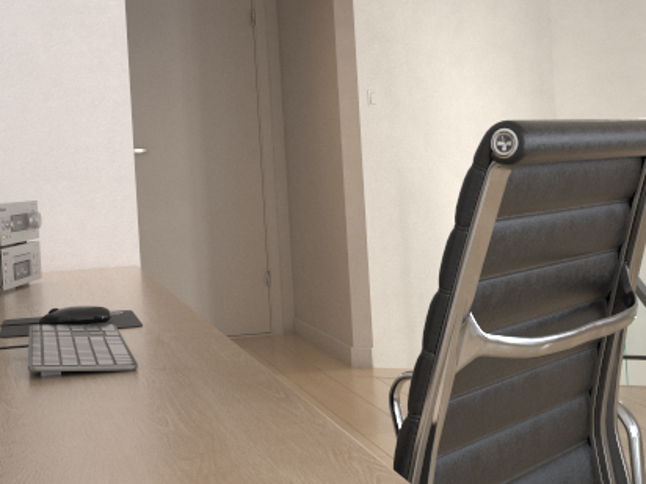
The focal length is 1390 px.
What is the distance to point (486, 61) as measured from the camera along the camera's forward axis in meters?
7.62

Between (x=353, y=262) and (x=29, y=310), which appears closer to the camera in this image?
(x=29, y=310)

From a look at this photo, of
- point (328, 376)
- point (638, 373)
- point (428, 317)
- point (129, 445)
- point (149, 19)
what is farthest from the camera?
point (149, 19)

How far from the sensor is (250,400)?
1302 mm

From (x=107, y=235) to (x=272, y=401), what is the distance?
2.10 metres

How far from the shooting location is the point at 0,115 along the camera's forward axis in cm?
327

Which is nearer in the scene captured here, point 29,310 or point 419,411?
point 419,411

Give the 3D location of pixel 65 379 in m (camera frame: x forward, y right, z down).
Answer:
(1.50, -0.28, 0.15)

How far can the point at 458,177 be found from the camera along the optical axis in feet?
24.0

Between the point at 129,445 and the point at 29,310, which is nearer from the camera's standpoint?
the point at 129,445

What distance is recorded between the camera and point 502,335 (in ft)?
4.14

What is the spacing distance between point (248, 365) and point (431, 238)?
18.3 feet

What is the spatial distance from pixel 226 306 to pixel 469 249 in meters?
6.85

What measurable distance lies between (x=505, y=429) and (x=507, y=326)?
0.13 m

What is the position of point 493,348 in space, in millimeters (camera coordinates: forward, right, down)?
(1260, 153, 96)

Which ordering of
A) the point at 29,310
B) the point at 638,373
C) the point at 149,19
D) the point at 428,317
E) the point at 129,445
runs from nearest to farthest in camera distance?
the point at 129,445
the point at 428,317
the point at 29,310
the point at 638,373
the point at 149,19

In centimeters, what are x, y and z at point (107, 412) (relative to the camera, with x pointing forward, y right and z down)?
(128, -20, 16)

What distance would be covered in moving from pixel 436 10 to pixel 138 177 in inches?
77.9

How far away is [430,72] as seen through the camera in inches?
279

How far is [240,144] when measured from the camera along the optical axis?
800cm

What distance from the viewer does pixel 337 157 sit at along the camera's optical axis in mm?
6667

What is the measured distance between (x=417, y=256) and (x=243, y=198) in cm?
146

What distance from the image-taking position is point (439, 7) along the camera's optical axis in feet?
23.6
